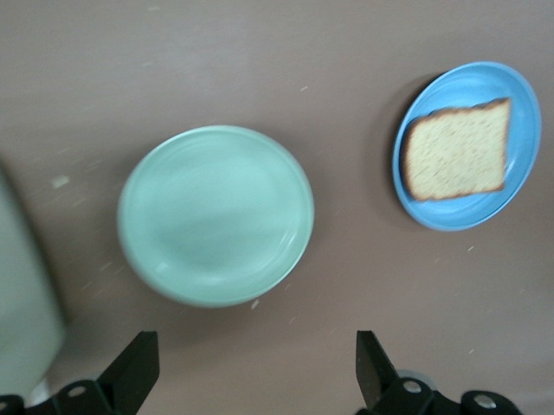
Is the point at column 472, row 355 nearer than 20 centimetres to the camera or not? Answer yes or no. no
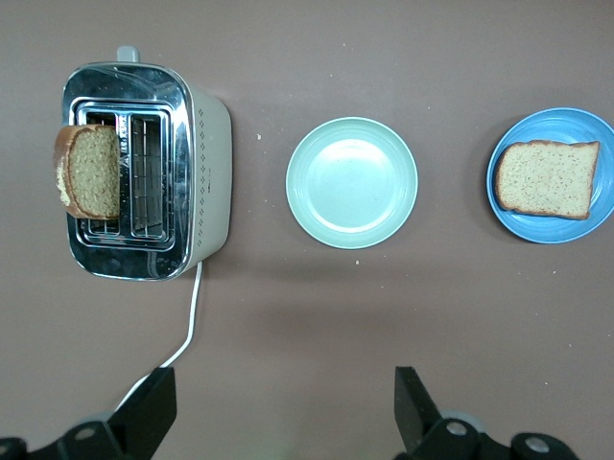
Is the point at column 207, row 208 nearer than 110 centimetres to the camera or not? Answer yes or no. yes
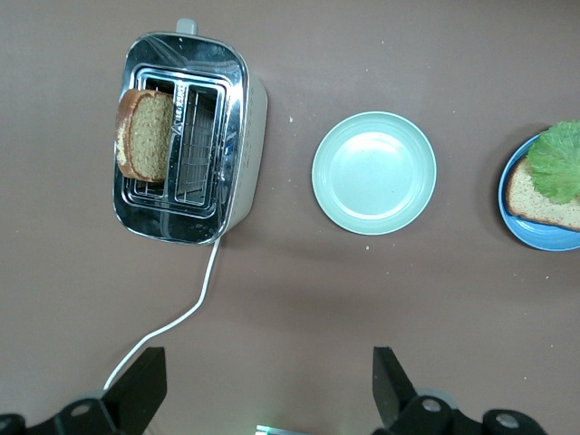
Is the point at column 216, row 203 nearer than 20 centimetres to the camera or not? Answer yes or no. no
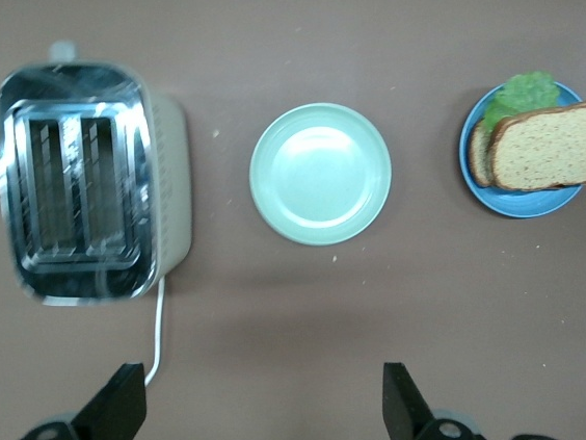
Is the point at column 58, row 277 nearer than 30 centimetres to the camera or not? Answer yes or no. no
